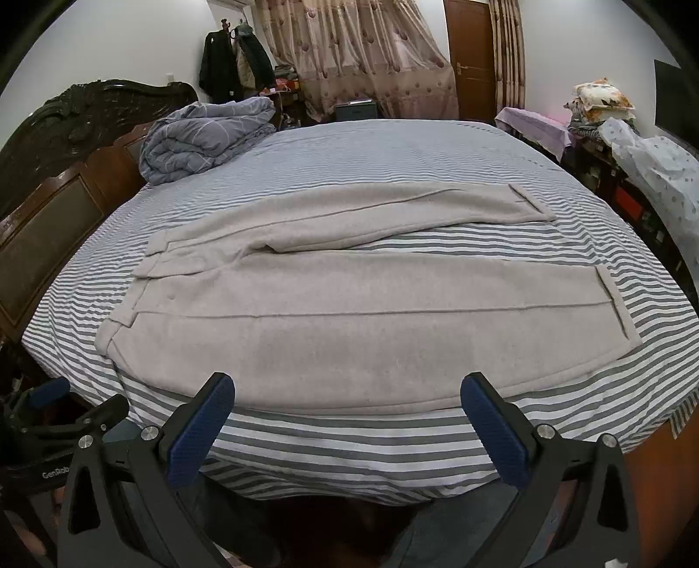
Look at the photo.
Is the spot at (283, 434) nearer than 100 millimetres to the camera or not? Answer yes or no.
no

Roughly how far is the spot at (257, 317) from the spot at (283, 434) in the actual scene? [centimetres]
14.5 centimetres

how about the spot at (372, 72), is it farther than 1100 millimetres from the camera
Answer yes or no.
yes

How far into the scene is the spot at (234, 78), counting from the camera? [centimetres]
164.3 centimetres

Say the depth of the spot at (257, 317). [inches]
12.4 inches

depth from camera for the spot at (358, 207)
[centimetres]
46.4 centimetres

